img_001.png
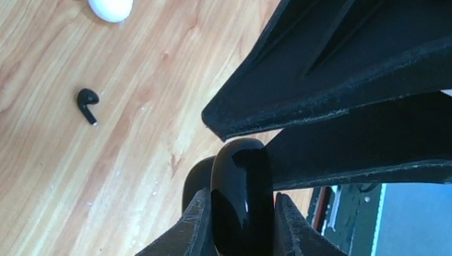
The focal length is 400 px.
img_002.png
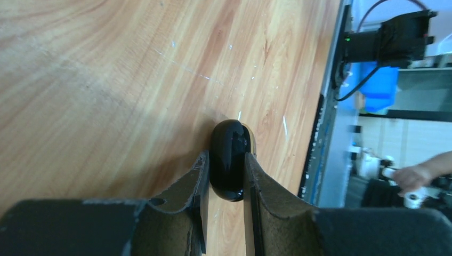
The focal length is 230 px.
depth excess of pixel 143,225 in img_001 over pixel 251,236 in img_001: 23.8 cm
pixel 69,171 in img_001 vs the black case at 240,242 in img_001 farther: pixel 69,171 in img_001
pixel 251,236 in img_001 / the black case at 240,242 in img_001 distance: 0.4 cm
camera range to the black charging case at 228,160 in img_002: 13.7 cm
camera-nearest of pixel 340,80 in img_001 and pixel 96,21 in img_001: pixel 340,80 in img_001
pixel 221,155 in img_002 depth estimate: 14.0 cm
